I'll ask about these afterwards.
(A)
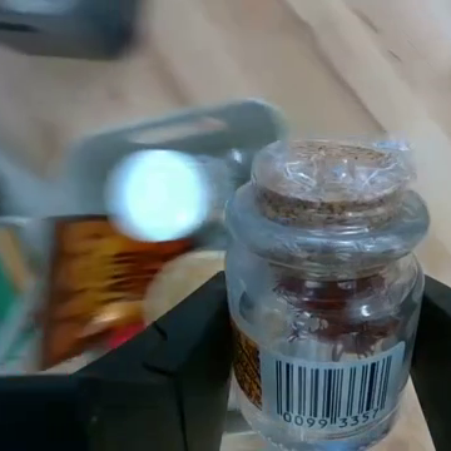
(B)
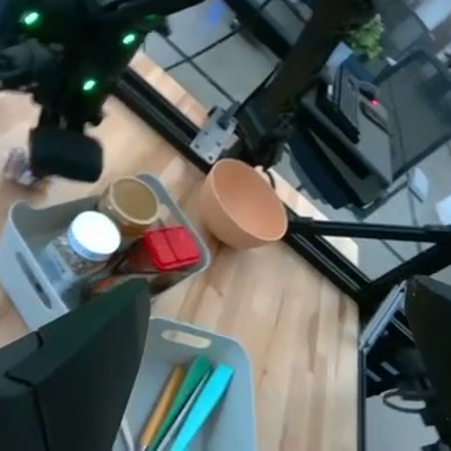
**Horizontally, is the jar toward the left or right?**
left

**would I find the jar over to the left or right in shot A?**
right

